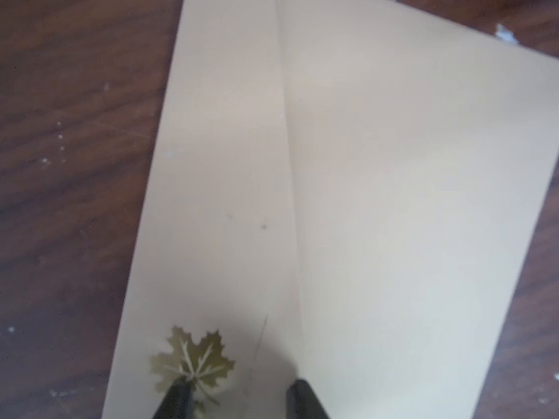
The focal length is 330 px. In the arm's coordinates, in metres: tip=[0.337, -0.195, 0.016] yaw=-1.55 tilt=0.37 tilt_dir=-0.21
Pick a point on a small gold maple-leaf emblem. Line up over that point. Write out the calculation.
Small gold maple-leaf emblem: at (192, 363)
Where the gripper would land: (236, 369)
Gap right in the picture: about -0.012 m
Gap up in the picture: about 0.003 m
Picture right, in the arm's axes = (cos(yaw), sin(yaw)) = (cos(-1.55), sin(-1.55)) = (0.021, -1.000)
Picture up, in the arm's axes = (-sin(yaw), cos(yaw)) = (1.000, 0.021)
Move = gap right * picture right + gap up * picture up = -0.012 * (0.021, -1.000) + 0.003 * (1.000, 0.021) = (0.003, 0.012) m
Goal = tip + move = (0.337, -0.195) + (0.003, 0.012) = (0.340, -0.183) m
Distance to move = sqrt(0.003^2 + 0.012^2) = 0.012 m
Lined up already (within 0.02 m)? 0.012 < 0.02, so yes
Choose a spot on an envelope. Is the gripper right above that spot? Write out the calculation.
Envelope: at (404, 183)
Where the gripper would land: (236, 369)
Gap right in the picture: about 0.047 m
Gap up in the picture: about 0.049 m
Picture right, in the arm's axes = (cos(yaw), sin(yaw)) = (cos(-1.55), sin(-1.55)) = (0.021, -1.000)
Picture up, in the arm's axes = (-sin(yaw), cos(yaw)) = (1.000, 0.021)
Move = gap right * picture right + gap up * picture up = 0.047 * (0.021, -1.000) + 0.049 * (1.000, 0.021) = (0.050, -0.046) m
Goal = tip + move = (0.337, -0.195) + (0.050, -0.046) = (0.387, -0.241) m
Distance to move = sqrt(0.050^2 + (-0.046)^2) = 0.068 m
Lined up (within 0.02 m)? 0.068 >= 0.02, so no
